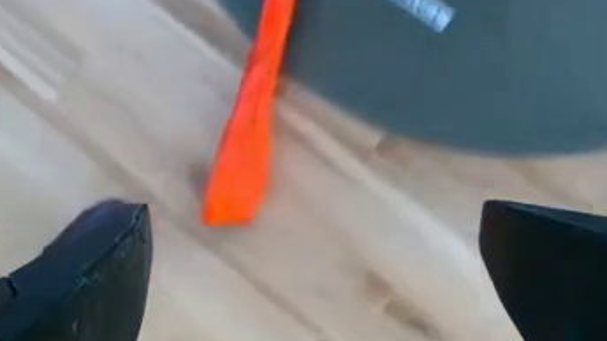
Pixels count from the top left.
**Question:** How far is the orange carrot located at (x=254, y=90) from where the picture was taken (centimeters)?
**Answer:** Somewhere near 28.9 cm.

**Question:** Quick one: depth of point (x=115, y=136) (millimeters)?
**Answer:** I'd say 329 mm.

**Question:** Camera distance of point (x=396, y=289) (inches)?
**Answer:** 12.6 in from the camera.

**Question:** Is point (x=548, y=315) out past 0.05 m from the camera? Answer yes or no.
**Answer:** yes

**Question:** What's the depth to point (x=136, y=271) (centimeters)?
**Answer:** Around 9.7 cm.

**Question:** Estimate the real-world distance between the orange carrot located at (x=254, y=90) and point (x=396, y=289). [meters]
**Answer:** About 0.133 m, straight-line.

